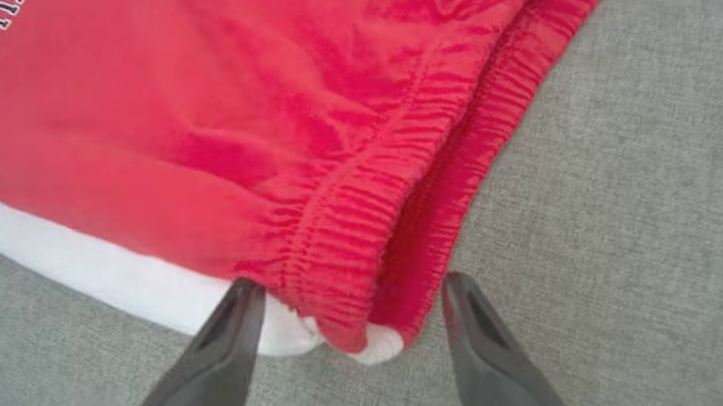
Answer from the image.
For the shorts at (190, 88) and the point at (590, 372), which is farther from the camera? the shorts at (190, 88)
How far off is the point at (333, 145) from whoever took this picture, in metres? 0.127 metres
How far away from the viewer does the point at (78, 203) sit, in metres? 0.146 metres
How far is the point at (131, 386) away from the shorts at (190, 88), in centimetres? 9.6 centimetres
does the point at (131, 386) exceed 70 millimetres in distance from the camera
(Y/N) Y
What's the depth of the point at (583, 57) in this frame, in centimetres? 13.3 centimetres
